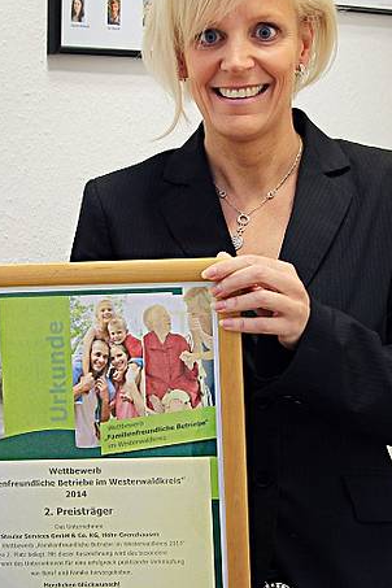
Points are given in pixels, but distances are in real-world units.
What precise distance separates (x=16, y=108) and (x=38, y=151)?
79 mm

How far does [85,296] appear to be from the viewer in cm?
142

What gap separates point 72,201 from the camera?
204 cm

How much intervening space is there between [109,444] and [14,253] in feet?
2.00

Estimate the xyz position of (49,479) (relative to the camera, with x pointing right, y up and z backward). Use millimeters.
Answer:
(-166, -211, -1442)

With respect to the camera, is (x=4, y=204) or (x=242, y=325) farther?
(x=4, y=204)

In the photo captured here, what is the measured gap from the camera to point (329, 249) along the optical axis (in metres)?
1.54

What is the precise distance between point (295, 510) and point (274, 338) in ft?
0.72

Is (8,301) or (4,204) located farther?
(4,204)

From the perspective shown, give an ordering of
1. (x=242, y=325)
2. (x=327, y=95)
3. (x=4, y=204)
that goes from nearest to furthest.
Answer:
(x=242, y=325) < (x=4, y=204) < (x=327, y=95)

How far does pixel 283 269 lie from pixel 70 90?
2.48ft

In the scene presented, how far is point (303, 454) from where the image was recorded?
1531 mm

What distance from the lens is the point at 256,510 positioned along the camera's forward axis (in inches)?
59.0

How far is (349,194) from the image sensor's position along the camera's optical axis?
5.14 feet

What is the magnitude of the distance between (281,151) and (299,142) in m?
0.05

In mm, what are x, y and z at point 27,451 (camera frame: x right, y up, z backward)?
(-190, -178, -1437)

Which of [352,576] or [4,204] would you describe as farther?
[4,204]

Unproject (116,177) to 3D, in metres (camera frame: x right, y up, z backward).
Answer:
(-0.10, 0.15, -1.64)

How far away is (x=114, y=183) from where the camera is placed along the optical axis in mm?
1628

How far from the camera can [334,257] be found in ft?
5.04

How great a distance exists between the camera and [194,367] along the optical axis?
4.64 ft

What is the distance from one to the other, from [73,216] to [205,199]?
20.5 inches

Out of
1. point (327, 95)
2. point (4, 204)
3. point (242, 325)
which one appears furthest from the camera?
point (327, 95)
